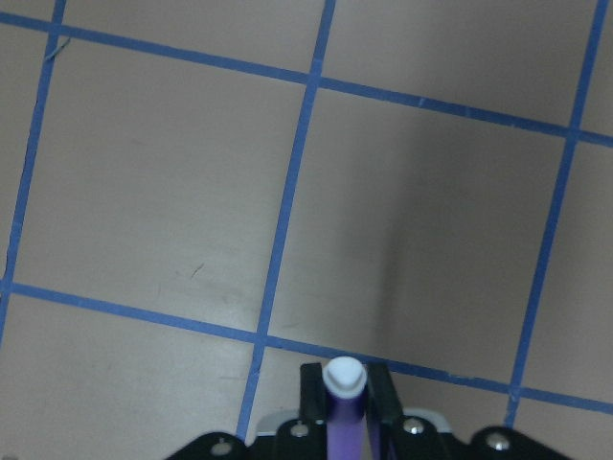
Checking: how far is the point at <398, 68> from my camera right now? Roughly is fine. Use a full sentence. -> The photo places the point at <398, 68> at a depth of 401 mm.
How far is the point at <397, 156> from the point at <398, 68>? Roughly is fine. Reply in plain English. -> Straight-line distance, the point at <397, 156> to the point at <398, 68>: 79 mm.
Of the point at <382, 23> and the point at <329, 443>, which has the smaller depth? Use a full sentence. -> Of the point at <382, 23> and the point at <329, 443>, nearest the camera position is the point at <329, 443>.
Depth reading at the point at <269, 197>? Roughly is fine. Use a full sentence. -> The distance between the lens and the point at <269, 197> is 406 mm.
Please report the distance between the lens and the point at <363, 125>. Roughly is fine. Use a full sentence. -> The estimated depth of the point at <363, 125> from the camera is 403 mm.
The point at <566, 54> is how far from the camera? Roughly is fine. Use a full sentence. -> The point at <566, 54> appears at a camera distance of 399 mm.
